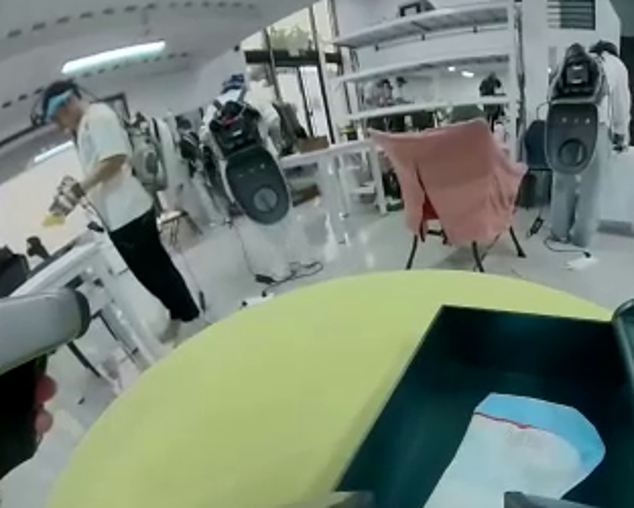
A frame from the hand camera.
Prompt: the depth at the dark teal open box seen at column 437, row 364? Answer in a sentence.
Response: From where the picture was taken, the dark teal open box seen at column 437, row 364 is about 0.19 m away.

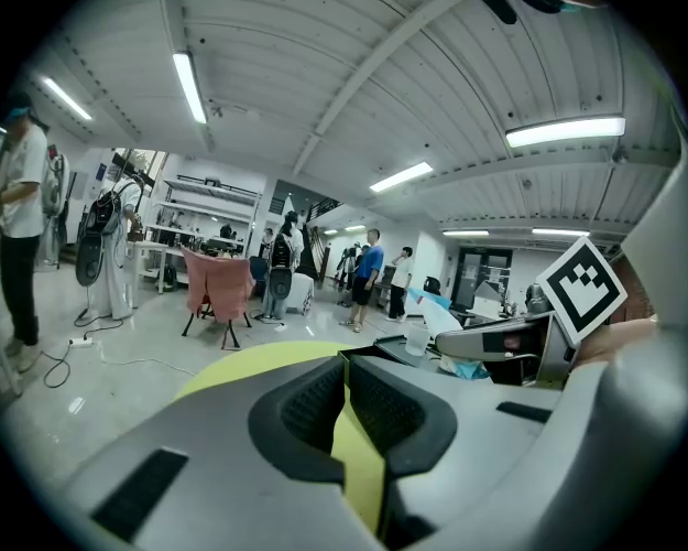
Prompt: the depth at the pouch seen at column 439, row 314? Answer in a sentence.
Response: From where the picture was taken, the pouch seen at column 439, row 314 is about 0.20 m away.

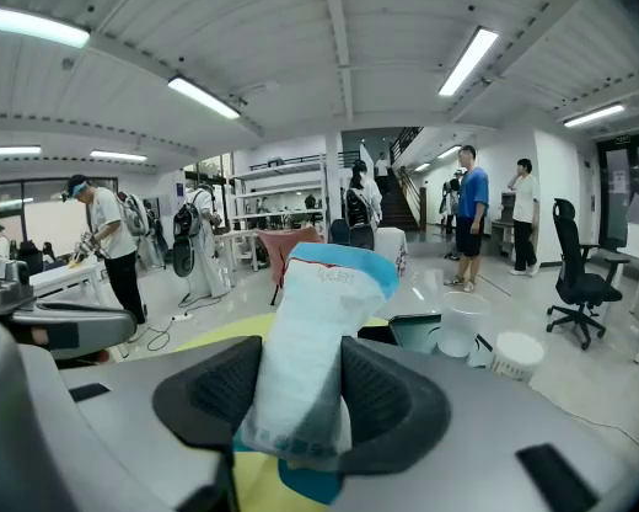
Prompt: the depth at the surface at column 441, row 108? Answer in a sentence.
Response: From where the picture was taken, the surface at column 441, row 108 is about 2.83 m away.

